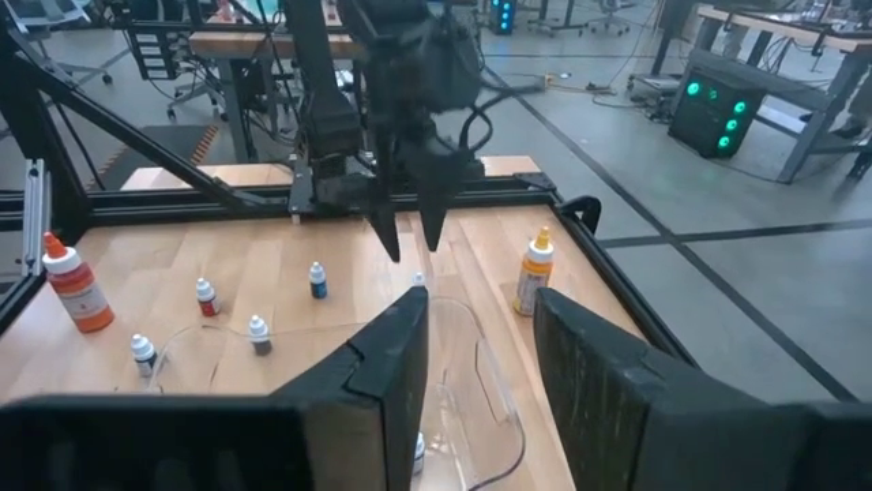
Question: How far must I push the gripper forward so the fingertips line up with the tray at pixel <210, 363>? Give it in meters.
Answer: 0.291 m

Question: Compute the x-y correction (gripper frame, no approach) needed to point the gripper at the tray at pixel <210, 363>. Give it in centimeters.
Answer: left 24.9 cm, down 22.1 cm

